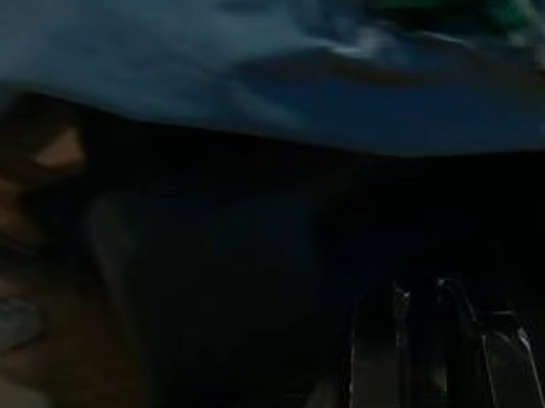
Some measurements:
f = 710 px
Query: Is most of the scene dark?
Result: Yes, most of it is dark.
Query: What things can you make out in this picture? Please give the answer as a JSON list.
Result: ["shiny blue sheet or bag-like material", "green patch at the top", "dark gripper fingers", "blurry brown and tan shapes on the left"]
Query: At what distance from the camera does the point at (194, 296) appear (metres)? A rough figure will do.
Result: 0.16 meters.
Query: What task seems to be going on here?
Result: Unclear; perhaps handling a blue bag or sheet
